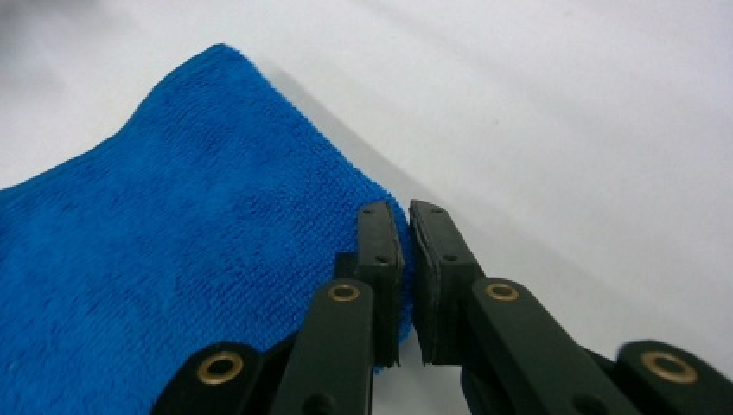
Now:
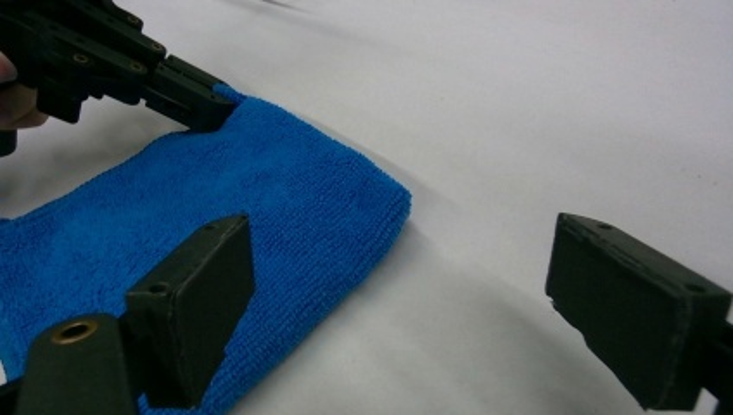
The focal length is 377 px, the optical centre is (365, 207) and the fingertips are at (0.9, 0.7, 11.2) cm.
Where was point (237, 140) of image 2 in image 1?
[233, 137]
